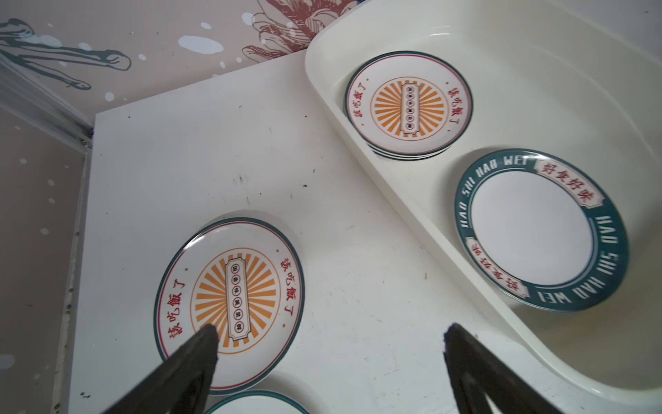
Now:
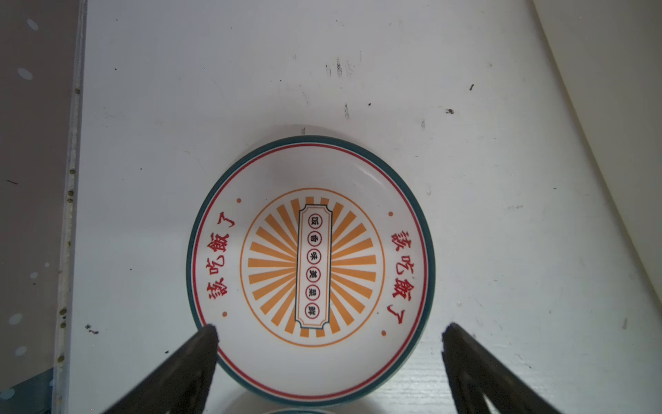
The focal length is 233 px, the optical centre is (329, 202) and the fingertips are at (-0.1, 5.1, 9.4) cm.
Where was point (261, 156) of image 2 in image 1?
[197, 238]
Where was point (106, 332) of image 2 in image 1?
[97, 391]
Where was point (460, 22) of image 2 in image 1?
[302, 140]
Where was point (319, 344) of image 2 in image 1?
[246, 348]
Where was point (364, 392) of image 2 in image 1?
[273, 366]
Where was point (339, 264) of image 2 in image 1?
[252, 290]
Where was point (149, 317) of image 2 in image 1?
[129, 370]
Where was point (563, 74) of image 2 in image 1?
[354, 154]
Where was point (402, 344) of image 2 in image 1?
[292, 328]
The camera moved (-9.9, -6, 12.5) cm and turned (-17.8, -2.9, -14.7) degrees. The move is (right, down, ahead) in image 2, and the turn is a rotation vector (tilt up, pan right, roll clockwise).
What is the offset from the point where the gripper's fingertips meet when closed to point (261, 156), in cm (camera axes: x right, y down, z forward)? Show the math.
Same point in image 1: (197, 238)
Lens distortion: small
Without the rotation = (197, 238) rotated by (17.8, 2.9, 14.7) degrees = (214, 133)
Shift in x = 214 - 261 = -47 px
Pixels from centre = 214 - 329 = -115 px
Depth = (focal length * move right - pixels from centre * move ahead) / shift = (233 * (-9.9) - (-115) * 12.5) / (-47) = (-2306.7 - (-1437.5)) / (-47) = -869.2 / (-47) = 18.5 cm
Right of the camera: about -5.4 cm
Down from the camera: about -3.4 cm
Offset = (right, down, depth) - fingertips = (-5.4, -3.4, 18.5) - (-0.1, 5.1, 9.4) = (-5.3, -8.5, 9.1) cm
Would the fingertips close on that exact spot? no
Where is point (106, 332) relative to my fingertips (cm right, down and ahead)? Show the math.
Same point in image 1: (97, 391)
Lens distortion: small
Without the rotation = (97, 391) rotated by (17.8, 2.9, 14.7) degrees = (123, 239)
Shift in y = 239 - 332 = -93 px
Pixels from centre = 239 - 202 = 37 px
Depth = (focal length * move down - pixels from centre * move ahead) / shift = (233 * (-6) - 37 * 12.5) / (-93) = (-1398 - 462.5) / (-93) = -1860.5 / (-93) = 20.0 cm
Right of the camera: about -19.2 cm
Down from the camera: about 10.4 cm
Offset = (right, down, depth) - fingertips = (-19.2, 10.4, 20.0) - (-0.1, 5.1, 9.4) = (-19.1, 5.3, 10.6) cm
Would the fingertips close on that exact spot? no
